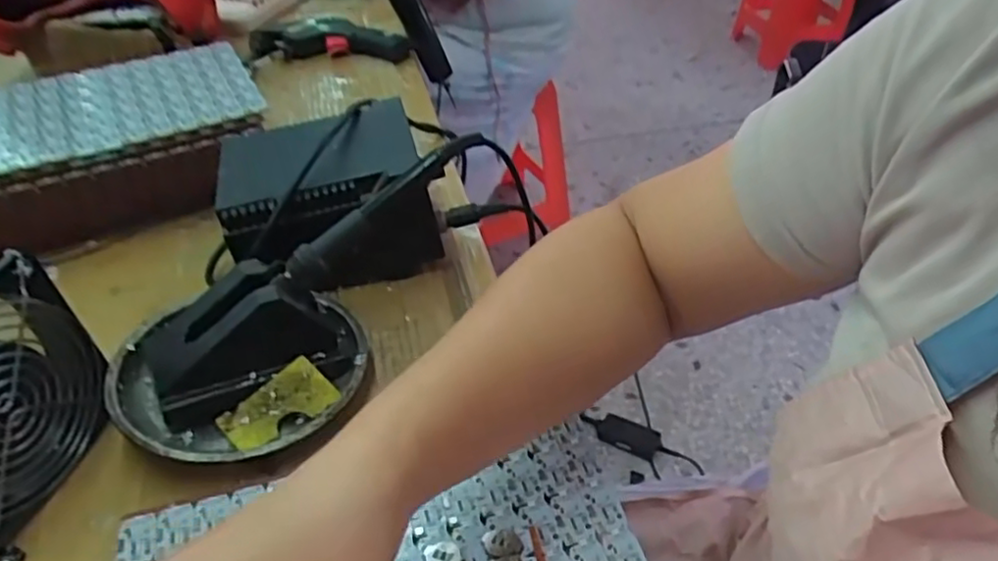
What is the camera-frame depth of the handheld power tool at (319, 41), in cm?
78.2
